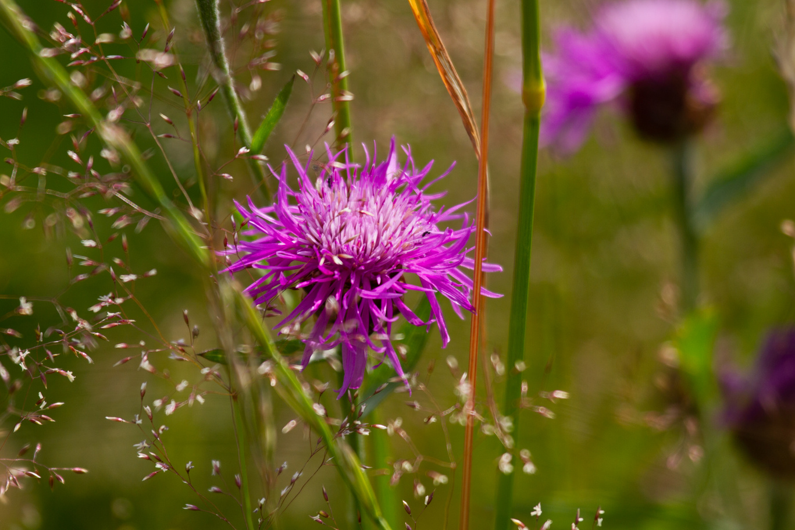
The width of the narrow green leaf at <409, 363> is 0.5 centimeters.
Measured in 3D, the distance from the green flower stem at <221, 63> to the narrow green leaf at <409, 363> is 6.0 centimeters.
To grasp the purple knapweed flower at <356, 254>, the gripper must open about 4.5 centimeters.
